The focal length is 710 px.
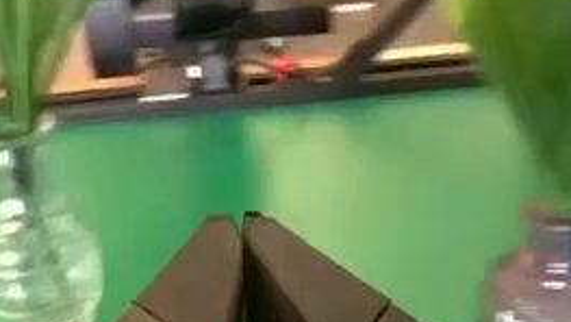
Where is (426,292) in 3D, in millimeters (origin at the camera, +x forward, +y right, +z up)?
(452, 84, -80)

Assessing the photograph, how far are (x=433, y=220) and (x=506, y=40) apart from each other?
316 mm

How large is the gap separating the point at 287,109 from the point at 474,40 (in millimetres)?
531

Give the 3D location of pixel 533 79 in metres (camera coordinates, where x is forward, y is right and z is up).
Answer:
(0.235, 0.077, 0.026)

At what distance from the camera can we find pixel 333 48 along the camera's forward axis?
941 millimetres

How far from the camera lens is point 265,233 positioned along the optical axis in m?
0.10

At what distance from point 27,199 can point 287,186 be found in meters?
0.26

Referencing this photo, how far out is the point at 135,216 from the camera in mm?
561

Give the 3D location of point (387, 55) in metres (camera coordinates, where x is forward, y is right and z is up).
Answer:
(0.852, 0.117, 0.125)

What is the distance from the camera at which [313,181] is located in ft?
1.98

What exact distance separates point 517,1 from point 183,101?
591mm

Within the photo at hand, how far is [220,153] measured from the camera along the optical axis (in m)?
0.67

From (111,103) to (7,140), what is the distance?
1.416 feet

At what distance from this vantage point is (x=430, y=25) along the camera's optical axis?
88.0 cm

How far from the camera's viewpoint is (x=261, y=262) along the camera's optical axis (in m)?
0.09

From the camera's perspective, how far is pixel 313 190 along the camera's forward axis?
59.0 cm

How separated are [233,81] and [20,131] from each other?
44.1 cm

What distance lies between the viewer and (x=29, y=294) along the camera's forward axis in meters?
0.38
